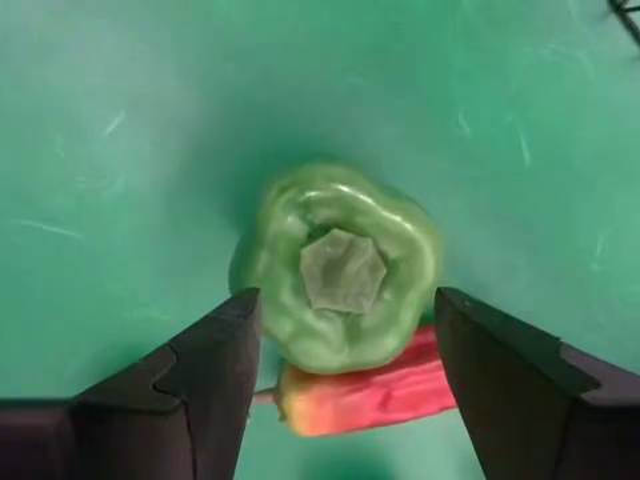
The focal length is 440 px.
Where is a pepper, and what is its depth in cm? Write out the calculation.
Pixel: (344, 260)
Edges: (291, 362), (378, 189)
Size in the image = sqrt((378 - 291)^2 + (362 - 189)^2) = 194 px
True size ≈ 6.8 cm
Depth = focal length * true size / size in the image = 440 * 6.8 / 194 = 15.4 cm
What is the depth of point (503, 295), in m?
0.235
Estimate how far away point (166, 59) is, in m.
0.193
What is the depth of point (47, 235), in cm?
20.5
